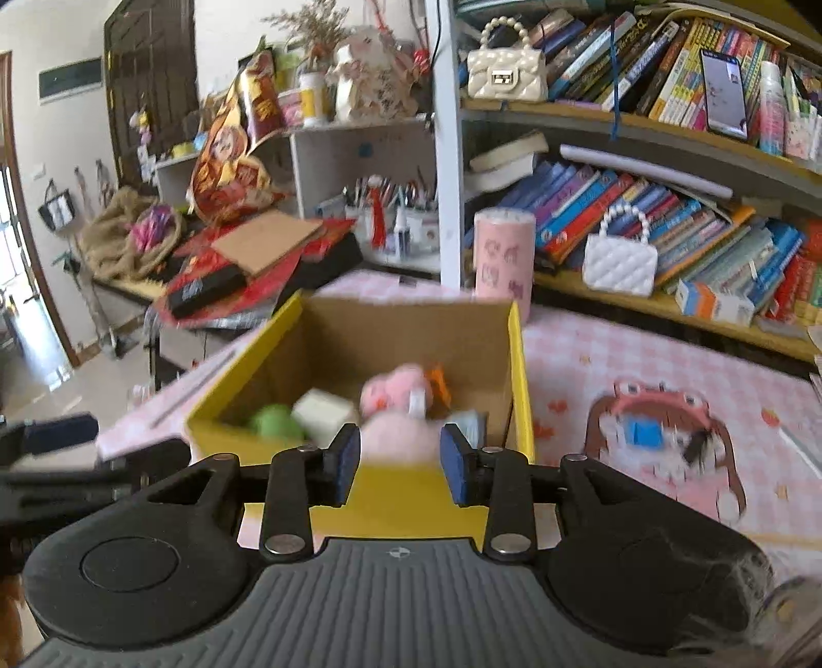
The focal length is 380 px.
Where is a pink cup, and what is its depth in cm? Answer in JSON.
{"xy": [503, 233], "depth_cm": 49.0}
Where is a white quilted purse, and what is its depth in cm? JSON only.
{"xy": [509, 73], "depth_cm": 46.2}
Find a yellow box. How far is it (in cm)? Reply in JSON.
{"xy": [329, 344], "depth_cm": 44.8}
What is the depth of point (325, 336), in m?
0.444
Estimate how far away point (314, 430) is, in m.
0.322
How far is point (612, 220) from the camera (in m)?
0.548
